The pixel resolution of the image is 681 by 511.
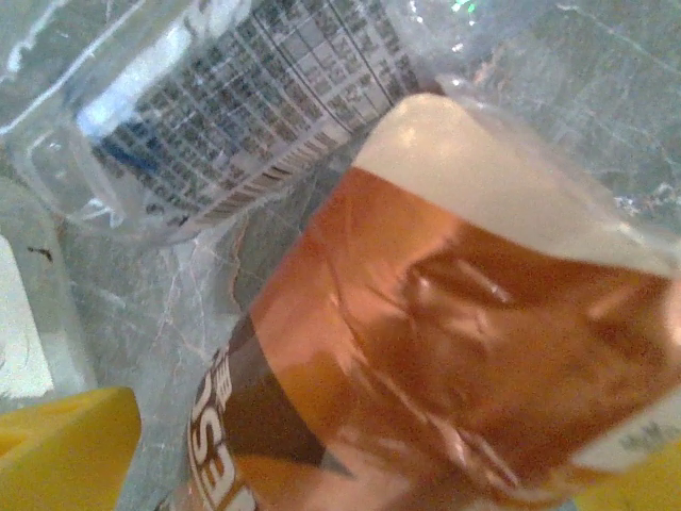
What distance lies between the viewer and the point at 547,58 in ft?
0.29

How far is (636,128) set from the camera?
3.59 inches

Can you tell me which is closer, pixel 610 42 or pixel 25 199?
pixel 610 42

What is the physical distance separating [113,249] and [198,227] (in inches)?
1.19

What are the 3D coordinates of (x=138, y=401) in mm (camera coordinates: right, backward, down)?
(-66, -133, 48)

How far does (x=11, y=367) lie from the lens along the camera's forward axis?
5.34 inches

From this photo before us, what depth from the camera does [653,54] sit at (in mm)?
87

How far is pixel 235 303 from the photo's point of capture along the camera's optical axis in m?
0.12

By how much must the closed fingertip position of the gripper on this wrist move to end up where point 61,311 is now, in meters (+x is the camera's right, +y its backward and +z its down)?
(-0.087, -0.033, -0.017)

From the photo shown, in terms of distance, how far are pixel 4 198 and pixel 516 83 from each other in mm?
127

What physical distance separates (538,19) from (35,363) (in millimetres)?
172

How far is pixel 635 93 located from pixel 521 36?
2.8cm

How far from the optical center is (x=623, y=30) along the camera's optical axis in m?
0.09

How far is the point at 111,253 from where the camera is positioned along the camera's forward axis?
0.12 meters

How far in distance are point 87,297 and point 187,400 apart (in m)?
0.04

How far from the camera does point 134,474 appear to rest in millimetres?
142

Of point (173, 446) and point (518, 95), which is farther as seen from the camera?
point (173, 446)

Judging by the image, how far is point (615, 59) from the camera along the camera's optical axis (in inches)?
3.47

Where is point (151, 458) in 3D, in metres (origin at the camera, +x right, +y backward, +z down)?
(-0.065, -0.139, 0.070)

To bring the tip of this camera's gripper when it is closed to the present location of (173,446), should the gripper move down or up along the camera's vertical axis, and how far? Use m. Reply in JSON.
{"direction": "down", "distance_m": 0.029}

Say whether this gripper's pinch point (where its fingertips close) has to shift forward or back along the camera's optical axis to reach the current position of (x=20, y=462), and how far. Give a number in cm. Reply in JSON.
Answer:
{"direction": "back", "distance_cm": 3.2}

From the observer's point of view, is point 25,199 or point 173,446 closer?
point 25,199

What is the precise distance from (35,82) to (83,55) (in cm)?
1.6

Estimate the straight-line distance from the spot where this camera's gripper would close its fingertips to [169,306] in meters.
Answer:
0.06

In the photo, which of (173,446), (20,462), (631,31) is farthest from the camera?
(173,446)

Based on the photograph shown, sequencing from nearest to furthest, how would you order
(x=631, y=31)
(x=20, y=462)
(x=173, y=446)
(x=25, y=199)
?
(x=20, y=462) → (x=631, y=31) → (x=25, y=199) → (x=173, y=446)

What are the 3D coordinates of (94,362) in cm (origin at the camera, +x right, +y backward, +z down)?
(-7.9, -13.0, 3.5)
